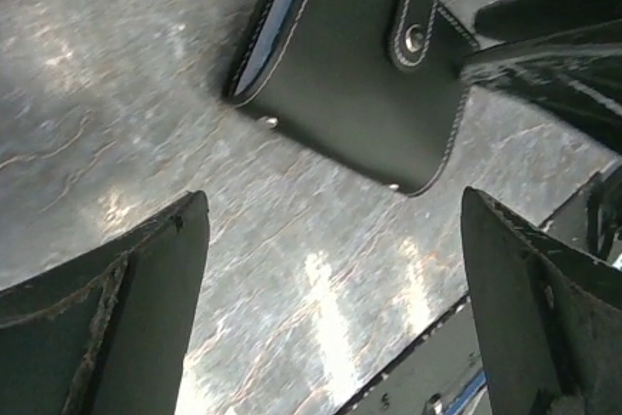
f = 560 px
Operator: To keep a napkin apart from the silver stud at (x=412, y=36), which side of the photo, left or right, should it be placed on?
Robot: left
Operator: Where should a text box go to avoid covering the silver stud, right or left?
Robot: left
